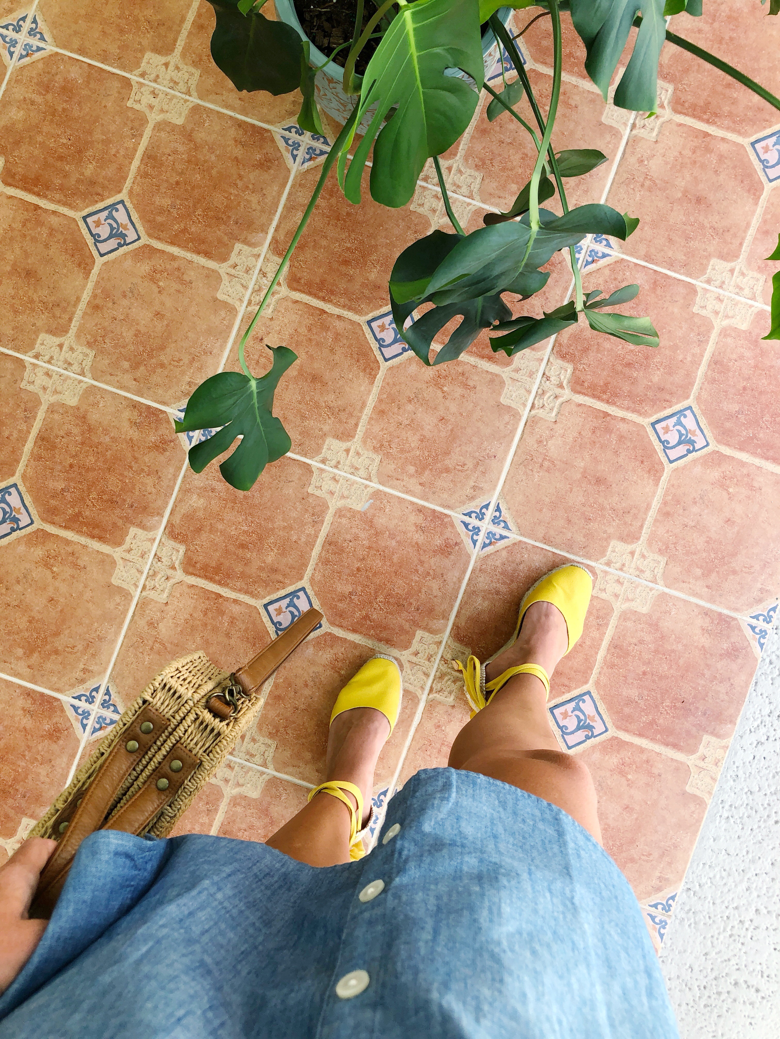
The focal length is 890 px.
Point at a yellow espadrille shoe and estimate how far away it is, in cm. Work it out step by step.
Location: (380, 698)
Edges: (350, 858), (380, 655)
Size in pixels = sqrt((380 - 350)^2 + (858 - 655)^2) = 205 px
Actual size ≈ 21.8 cm
Depth = focal length * actual size / size in pixels = 890 * 21.8 / 205 = 94.6 cm
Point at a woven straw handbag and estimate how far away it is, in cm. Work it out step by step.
Location: (159, 753)
Edges: (30, 909), (317, 610)
Size in pixels = sqrt((317 - 30)^2 + (909 - 610)^2) = 414 px
Actual size ≈ 33.7 cm
Depth = focal length * actual size / size in pixels = 890 * 33.7 / 414 = 72.4 cm
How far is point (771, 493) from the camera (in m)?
0.976
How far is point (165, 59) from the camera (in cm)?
96.2
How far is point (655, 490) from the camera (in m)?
0.976
